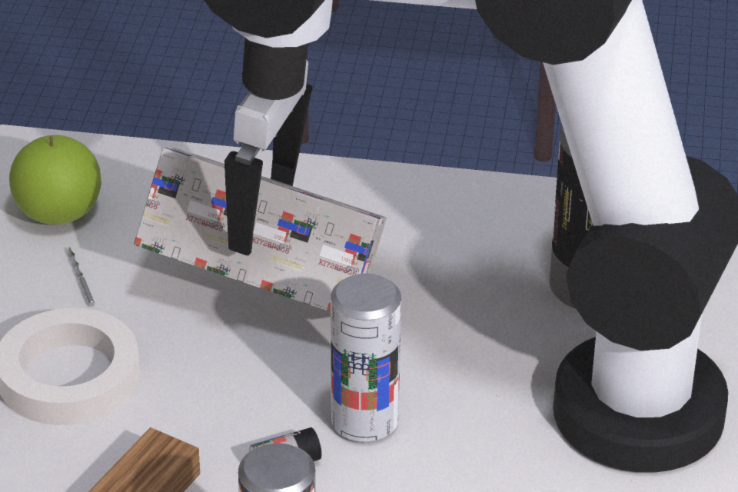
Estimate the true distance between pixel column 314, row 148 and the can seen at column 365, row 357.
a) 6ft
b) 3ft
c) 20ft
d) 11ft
a) 6ft

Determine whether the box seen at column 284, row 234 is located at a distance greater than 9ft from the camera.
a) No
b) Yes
a) No

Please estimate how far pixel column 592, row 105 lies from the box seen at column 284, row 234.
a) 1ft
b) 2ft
a) 1ft

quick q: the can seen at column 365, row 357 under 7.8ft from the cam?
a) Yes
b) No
a) Yes

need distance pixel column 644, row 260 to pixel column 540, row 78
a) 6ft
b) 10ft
a) 6ft

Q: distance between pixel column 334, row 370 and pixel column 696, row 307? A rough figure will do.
1ft

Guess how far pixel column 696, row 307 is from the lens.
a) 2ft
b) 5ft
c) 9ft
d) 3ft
b) 5ft

